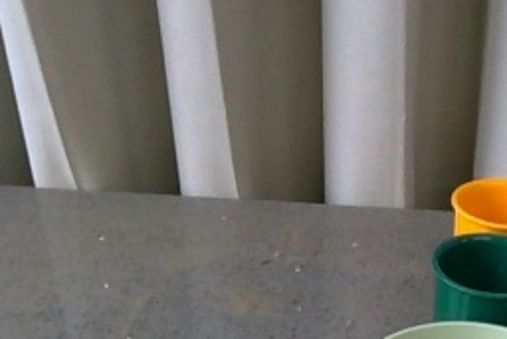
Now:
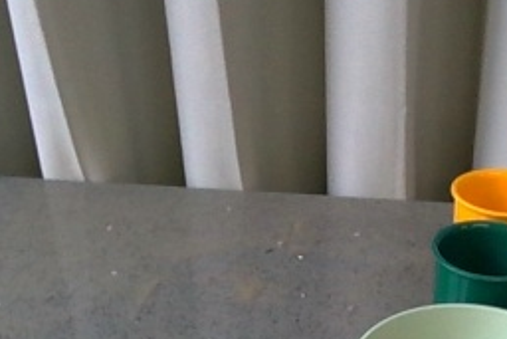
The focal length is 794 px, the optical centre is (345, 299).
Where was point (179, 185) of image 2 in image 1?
[173, 193]
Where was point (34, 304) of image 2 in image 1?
[24, 319]
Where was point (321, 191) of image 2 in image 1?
[319, 199]
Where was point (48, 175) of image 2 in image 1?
[40, 183]
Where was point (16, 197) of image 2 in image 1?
[7, 206]
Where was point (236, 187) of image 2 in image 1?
[232, 195]
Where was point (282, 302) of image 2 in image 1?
[278, 316]
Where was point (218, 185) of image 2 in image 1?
[214, 193]
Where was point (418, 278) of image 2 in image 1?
[418, 291]
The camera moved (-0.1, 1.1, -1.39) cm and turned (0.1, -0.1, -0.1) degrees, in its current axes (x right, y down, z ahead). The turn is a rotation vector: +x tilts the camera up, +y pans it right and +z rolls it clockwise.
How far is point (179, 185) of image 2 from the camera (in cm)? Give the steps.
Same point in image 1: (173, 193)
Lens distortion: small
With the camera's turn undone = (173, 193) rotated by (-0.1, 0.1, 0.1) degrees = (175, 194)
Disparity in y = 194 - 185 = 9 px, too small to triangulate
Estimated depth ~ 74.4 cm
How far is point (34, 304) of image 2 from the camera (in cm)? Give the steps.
Same point in image 1: (24, 319)
Lens distortion: small
With the camera's turn undone = (24, 319) rotated by (-0.1, 0.1, 0.1) degrees = (26, 320)
Disparity in y = 320 - 304 = 16 px
Pixels from centre = 320 - 299 = 21 px
Depth = (focal length * move down - pixels from centre * move ahead) / disparity = (794 * 1.1 - 21 * (-1.39)) / 16 = (873.4 - (-29.19)) / 16 = 902.59 / 16 = 56.4 cm
